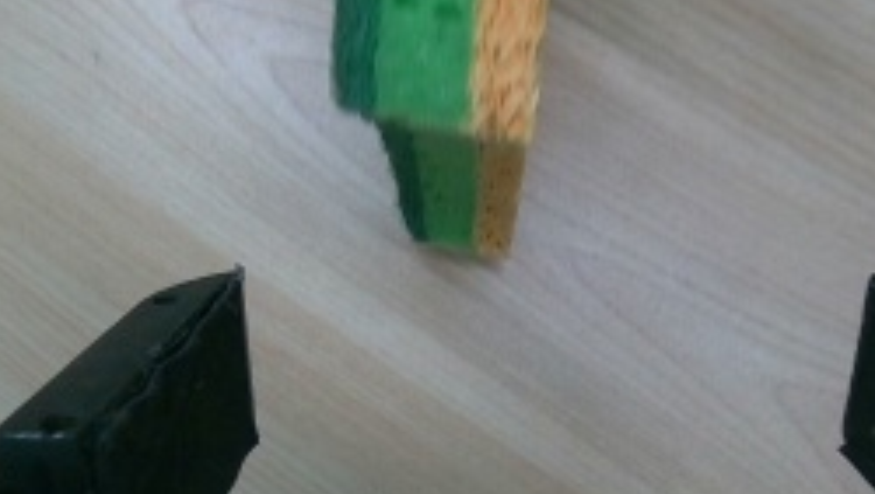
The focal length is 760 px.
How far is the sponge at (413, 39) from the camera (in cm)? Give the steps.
True span ≈ 2.6 cm
Edges: (334, 31), (540, 53)
Span in the image = √((540 − 334)² + (53 − 31)²) = 207 px
Depth = focal length × true span ÷ span in the image = 760 × 2.6 ÷ 207 = 9.5 cm
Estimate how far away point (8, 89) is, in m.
0.193
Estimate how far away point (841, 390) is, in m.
0.185
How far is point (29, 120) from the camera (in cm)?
19.2
